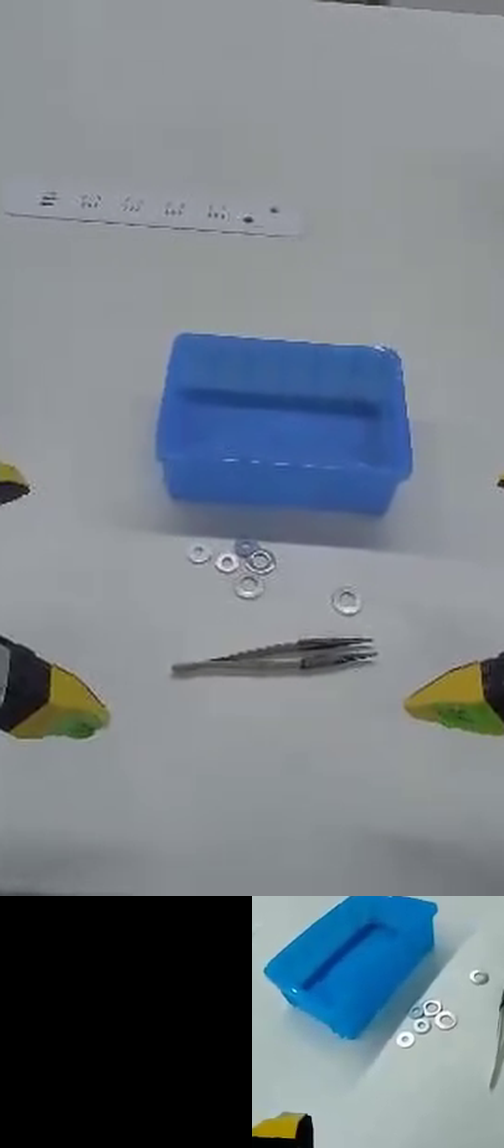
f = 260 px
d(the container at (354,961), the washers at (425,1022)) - 4.8 inches
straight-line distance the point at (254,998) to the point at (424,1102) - 9.9 inches
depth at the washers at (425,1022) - 9.3 inches
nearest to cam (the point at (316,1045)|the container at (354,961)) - The point at (316,1045)
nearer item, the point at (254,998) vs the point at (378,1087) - The point at (378,1087)
